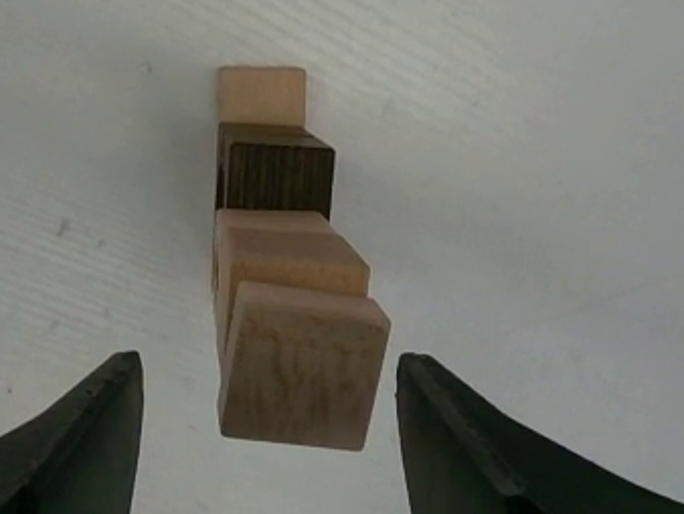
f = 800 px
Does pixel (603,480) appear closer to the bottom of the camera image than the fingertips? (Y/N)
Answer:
Y.
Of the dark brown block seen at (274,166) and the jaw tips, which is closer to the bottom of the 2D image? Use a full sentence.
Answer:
The jaw tips are nearer the bottom of the 2D image than the dark brown block seen at (274,166).
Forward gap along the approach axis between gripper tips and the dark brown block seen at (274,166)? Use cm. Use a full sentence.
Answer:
Projected onto the approach axis, the distance from the fingertips to the dark brown block seen at (274,166) comes to 7.8 centimetres.
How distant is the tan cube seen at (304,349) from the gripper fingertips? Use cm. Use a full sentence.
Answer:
The tan cube seen at (304,349) sits 0.8 centimetres from the gripper's fingertips.
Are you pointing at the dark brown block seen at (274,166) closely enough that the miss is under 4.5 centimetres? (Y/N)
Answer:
Y
